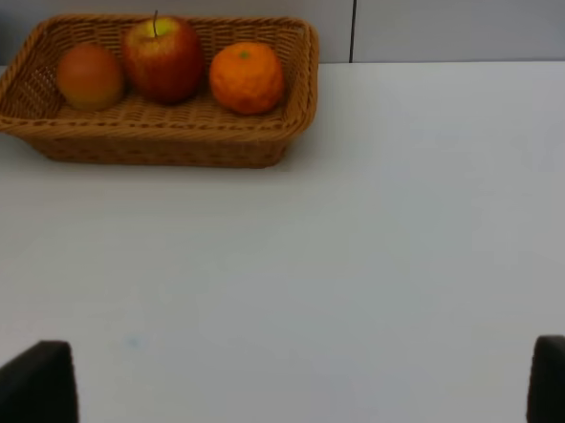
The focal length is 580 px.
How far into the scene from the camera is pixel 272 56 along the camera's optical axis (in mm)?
591

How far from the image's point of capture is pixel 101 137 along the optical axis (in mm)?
508

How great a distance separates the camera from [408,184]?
1.807 feet

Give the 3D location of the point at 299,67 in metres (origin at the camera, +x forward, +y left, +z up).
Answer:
(0.605, -0.018, 0.149)

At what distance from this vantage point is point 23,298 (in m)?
0.463

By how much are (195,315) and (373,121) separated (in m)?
0.290

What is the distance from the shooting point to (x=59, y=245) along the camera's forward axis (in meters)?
0.500

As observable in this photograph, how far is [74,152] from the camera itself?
550 mm

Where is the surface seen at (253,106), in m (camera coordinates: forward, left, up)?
(0.587, 0.029, 0.106)

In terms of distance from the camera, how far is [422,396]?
40.7 cm

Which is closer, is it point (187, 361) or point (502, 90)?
point (187, 361)

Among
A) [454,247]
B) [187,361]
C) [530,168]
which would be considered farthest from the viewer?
[530,168]

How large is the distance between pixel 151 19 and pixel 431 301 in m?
0.383

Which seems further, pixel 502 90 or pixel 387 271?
pixel 502 90

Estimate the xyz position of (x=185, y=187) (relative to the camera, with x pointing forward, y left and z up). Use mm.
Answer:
(548, 90, 22)

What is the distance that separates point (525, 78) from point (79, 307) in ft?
1.746

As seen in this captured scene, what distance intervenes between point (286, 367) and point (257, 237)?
126mm

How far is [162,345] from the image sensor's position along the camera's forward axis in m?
0.434

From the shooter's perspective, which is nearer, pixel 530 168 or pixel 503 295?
pixel 503 295

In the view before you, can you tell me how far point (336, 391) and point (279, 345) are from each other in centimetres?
5.4

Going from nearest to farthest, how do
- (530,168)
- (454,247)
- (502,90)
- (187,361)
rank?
(187,361) < (454,247) < (530,168) < (502,90)

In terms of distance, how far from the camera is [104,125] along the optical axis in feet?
1.682

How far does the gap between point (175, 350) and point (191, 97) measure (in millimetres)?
304
